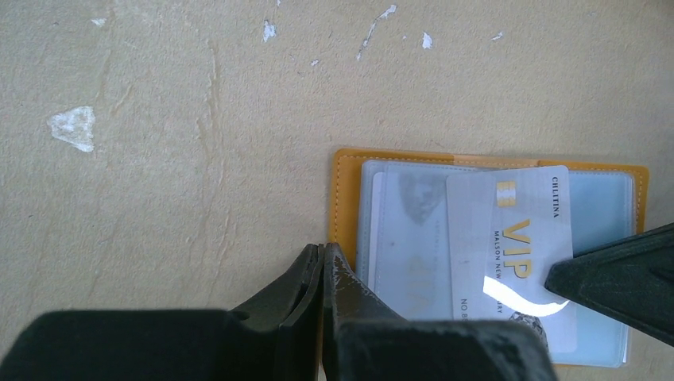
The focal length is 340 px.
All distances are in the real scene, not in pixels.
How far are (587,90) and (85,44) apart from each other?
0.754 feet

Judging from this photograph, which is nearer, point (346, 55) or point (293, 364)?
point (293, 364)

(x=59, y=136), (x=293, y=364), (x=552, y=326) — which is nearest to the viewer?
(x=293, y=364)

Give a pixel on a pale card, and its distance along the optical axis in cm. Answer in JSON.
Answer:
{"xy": [408, 239], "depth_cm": 14.9}

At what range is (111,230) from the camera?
0.14m

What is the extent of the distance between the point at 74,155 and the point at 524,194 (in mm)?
187

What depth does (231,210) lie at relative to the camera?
0.14 metres

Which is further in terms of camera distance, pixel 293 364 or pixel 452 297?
pixel 452 297

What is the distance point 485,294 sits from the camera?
15.1cm

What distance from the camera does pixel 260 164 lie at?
145mm

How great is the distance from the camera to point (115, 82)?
0.435 feet

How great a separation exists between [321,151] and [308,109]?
0.02 m

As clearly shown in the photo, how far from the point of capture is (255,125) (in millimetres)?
144

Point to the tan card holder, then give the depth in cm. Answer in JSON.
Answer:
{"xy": [347, 191], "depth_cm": 15.2}

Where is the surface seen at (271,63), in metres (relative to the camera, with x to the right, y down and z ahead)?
(-0.030, -0.055, 0.143)

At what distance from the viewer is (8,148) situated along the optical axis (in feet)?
0.42

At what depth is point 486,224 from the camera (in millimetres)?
151

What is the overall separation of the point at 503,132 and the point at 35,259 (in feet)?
0.69

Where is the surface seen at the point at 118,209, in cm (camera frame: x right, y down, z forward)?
(-8.9, 0.6, 13.6)
